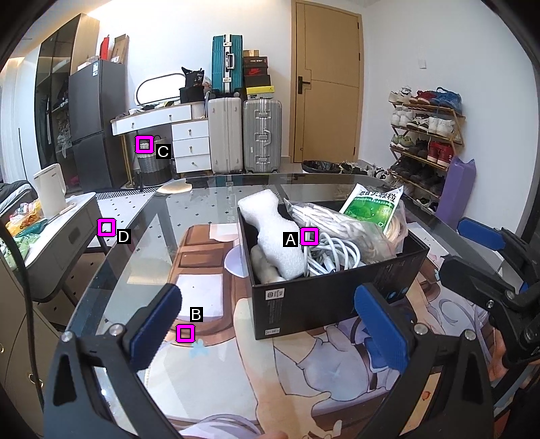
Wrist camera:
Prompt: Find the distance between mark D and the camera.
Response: about 44.3 in

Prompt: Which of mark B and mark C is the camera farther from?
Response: mark C

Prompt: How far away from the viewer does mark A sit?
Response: about 7.0 in

